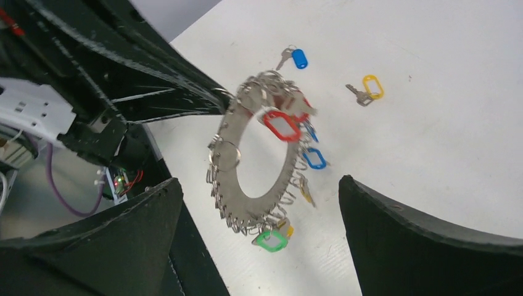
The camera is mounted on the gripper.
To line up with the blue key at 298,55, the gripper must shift right.
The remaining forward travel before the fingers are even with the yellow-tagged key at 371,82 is 27 cm.
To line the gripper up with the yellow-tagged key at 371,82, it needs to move 18 cm right.
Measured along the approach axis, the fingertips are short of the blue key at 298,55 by 38 cm.
